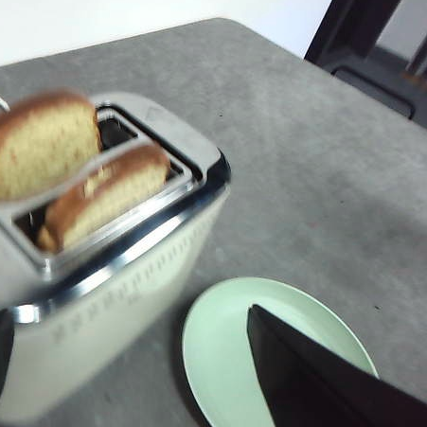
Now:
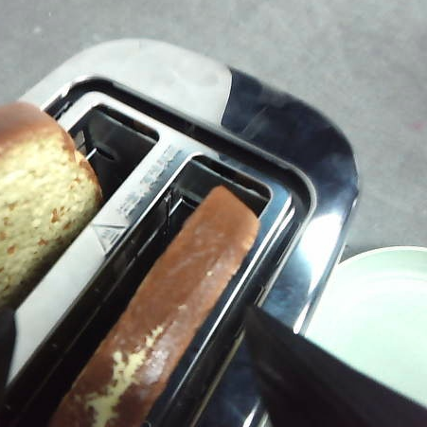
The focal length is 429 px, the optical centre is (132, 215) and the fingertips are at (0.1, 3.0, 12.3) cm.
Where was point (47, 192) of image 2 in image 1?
[78, 137]
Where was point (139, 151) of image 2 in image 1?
[125, 141]
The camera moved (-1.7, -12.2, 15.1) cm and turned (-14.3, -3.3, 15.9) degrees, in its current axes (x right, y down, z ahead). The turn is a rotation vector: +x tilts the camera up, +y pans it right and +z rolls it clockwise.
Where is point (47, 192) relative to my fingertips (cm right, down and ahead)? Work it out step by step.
Same point in image 1: (78, 137)
Lens distortion: small
Corrected for the turn = (78, 137) rotated by (14.3, 3.3, -15.9) degrees = (64, 37)
Parallax in y = 37 - 192 = -155 px
Pixels from centre = 37 - 215 = -178 px
Depth = (focal length * move down - pixels from centre * move ahead) / parallax = (429 * (-12.2) - (-178) * 15.1) / (-155) = (-5233.8 - (-2687.8)) / (-155) = -2546 / (-155) = 16.4 cm
Right of the camera = (x - centre x) * depth / focal length = (47 - 132) * 16.4 / 429 = -3.2 cm
Down from the camera = (y - centre y) * depth / focal length = (192 - 215) * 16.4 / 429 = -0.9 cm
From the fingertips = (right, down, depth) - fingertips = (-3.2, -0.9, 16.4) - (0.1, 3.0, 12.3) = (-3.3, -3.9, 4.1) cm
Between the fingers? no
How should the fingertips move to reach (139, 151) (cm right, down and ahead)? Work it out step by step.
Same point in image 1: (125, 141)
Lens distortion: small
Corrected for the turn = (125, 141) rotated by (14.3, 3.3, -15.9) degrees = (113, 27)
Parallax in y = 27 - 151 = -124 px
Pixels from centre = 27 - 215 = -188 px
Depth = (focal length * move down - pixels from centre * move ahead) / parallax = (429 * (-12.2) - (-188) * 15.1) / (-124) = (-5233.8 - (-2838.8)) / (-124) = -2395 / (-124) = 19.3 cm
Right of the camera = (x - centre x) * depth / focal length = (139 - 132) * 19.3 / 429 = 0.3 cm
Down from the camera = (y - centre y) * depth / focal length = (151 - 215) * 19.3 / 429 = -2.9 cm
From the fingertips = (right, down, depth) - fingertips = (0.3, -2.9, 19.3) - (0.1, 3.0, 12.3) = (0.2, -5.9, 7.0) cm
Between the fingers? no
